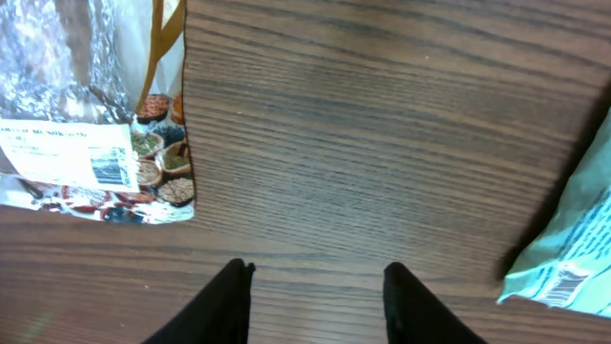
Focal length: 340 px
Imagine showing someone this image flipped left-to-right; which object would they see farther left, the barcode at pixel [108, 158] or the soft green plastic snack packet at pixel [589, 269]?
The soft green plastic snack packet
Suppose the soft green plastic snack packet at pixel [589, 269] slid a tiny bit left within the picture. Would its on-screen distance from the barcode grow?
No
